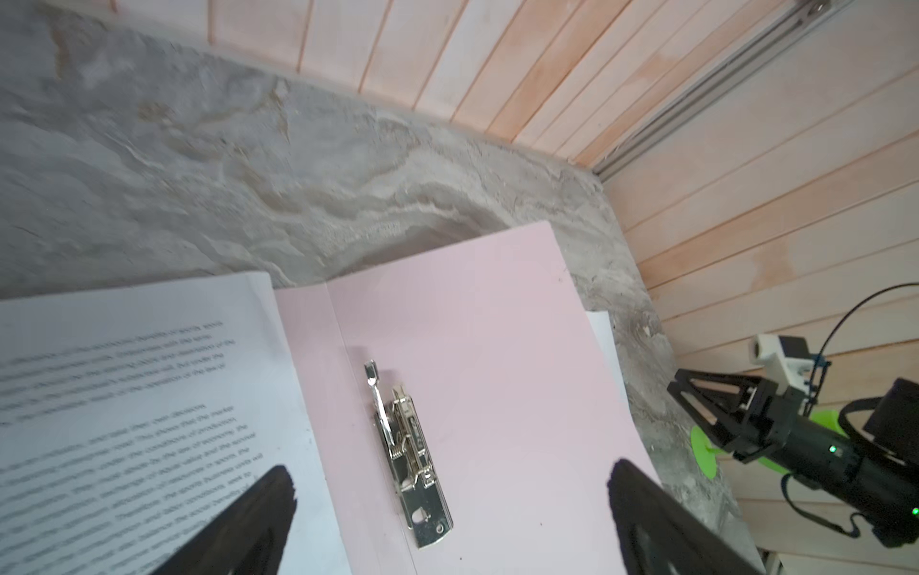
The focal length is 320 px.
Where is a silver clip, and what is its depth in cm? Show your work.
Pixel: (429, 520)
Opposite edges: (387, 457), (426, 444)
Span in the image = √((426 - 387)² + (457 - 444)²) = 41 px
Real span ≈ 3.0 cm
Depth = focal length · real span / span in the image = 320 · 3.0 / 41 = 23.4 cm
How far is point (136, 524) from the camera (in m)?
0.166
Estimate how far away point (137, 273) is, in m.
0.201
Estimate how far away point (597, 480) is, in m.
0.297
